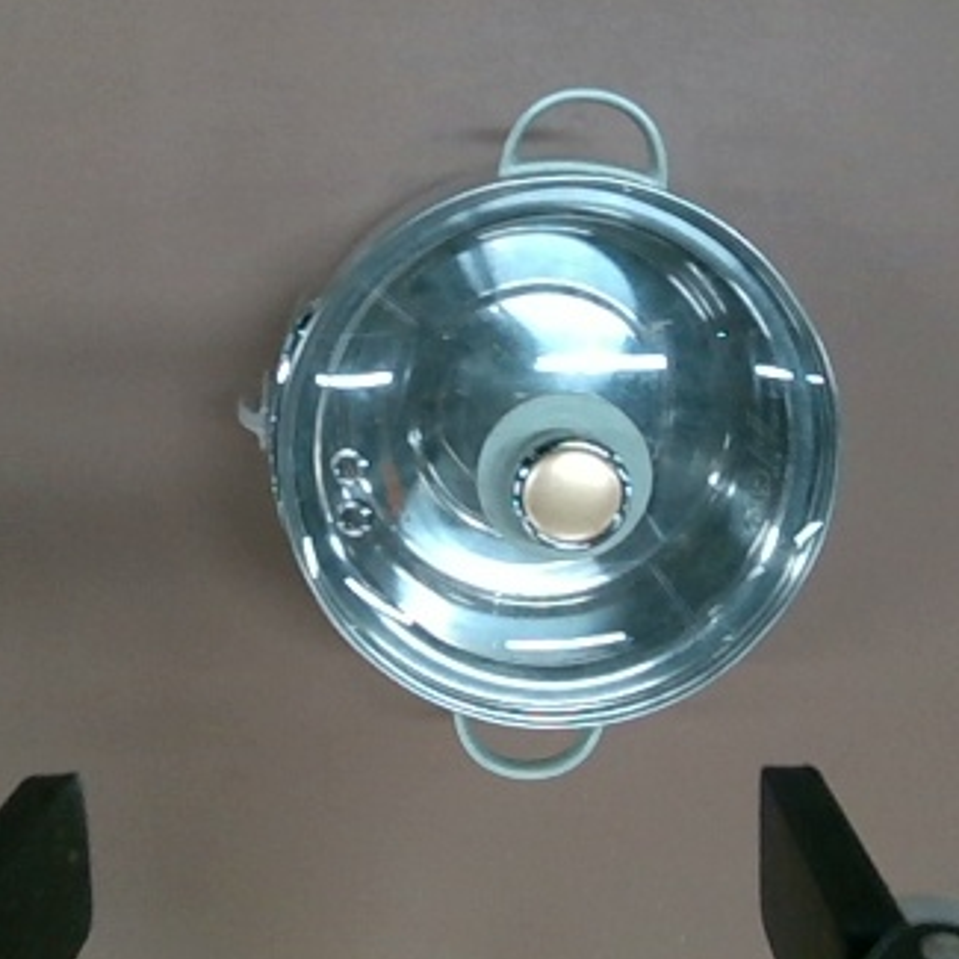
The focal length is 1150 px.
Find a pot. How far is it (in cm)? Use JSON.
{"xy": [547, 426], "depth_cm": 44.9}
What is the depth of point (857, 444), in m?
0.630
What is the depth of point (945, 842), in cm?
67.0
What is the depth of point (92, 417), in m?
0.607
